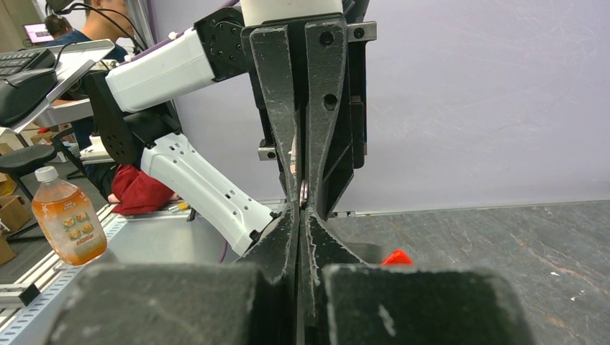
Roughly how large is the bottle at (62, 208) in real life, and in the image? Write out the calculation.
Physical span ≈ 20.0 cm
Opposite edges: (42, 167), (89, 261)
Apparent span = √((89 - 42)² + (261 - 167)²) = 105 px
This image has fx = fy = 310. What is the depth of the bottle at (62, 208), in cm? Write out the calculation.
Distance from the camera = focal length · physical span / apparent span = 310 · 20.0 / 105 = 59.0 cm
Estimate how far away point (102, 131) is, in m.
0.41
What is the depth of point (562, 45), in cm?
56.5
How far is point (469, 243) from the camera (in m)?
0.56
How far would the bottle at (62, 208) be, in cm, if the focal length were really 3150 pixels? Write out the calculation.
Distance from the camera = focal length · physical span / apparent span = 3150 · 20.0 / 105 = 600.0 cm
